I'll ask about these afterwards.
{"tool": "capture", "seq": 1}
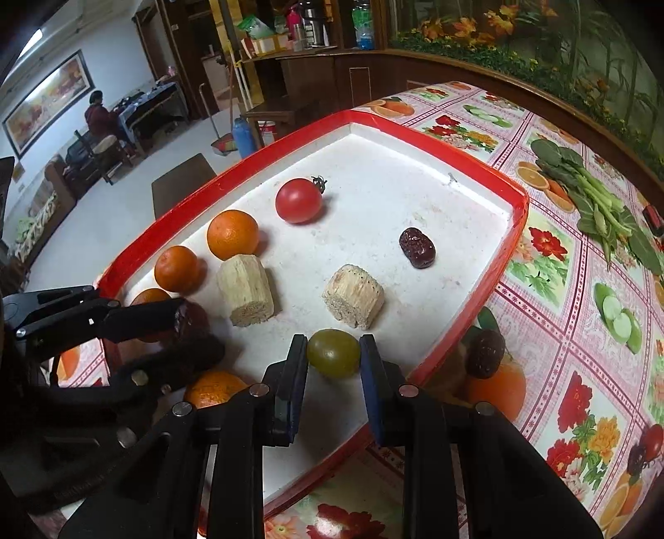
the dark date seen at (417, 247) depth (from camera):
14.5 centimeters.
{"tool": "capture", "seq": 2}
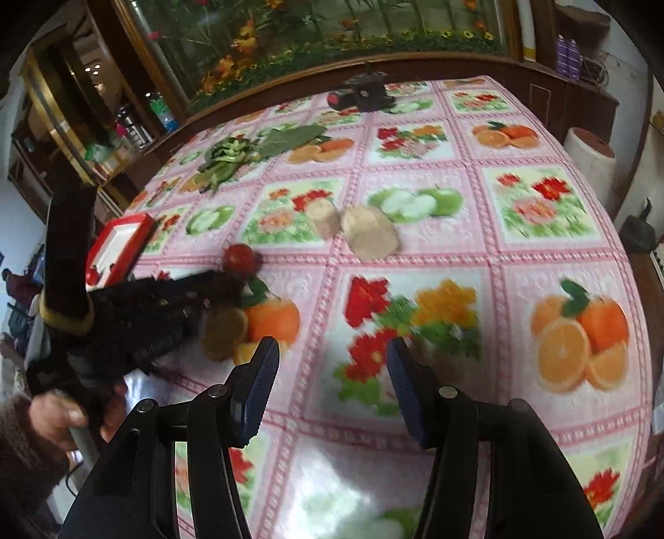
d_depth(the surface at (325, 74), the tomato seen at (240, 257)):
67.2 centimeters.
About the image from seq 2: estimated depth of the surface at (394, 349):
10.5 centimeters.
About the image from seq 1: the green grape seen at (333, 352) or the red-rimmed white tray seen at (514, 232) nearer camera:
The green grape.
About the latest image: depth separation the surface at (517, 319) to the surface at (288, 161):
18.7 centimeters.
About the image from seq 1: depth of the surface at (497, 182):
16.3 centimeters.
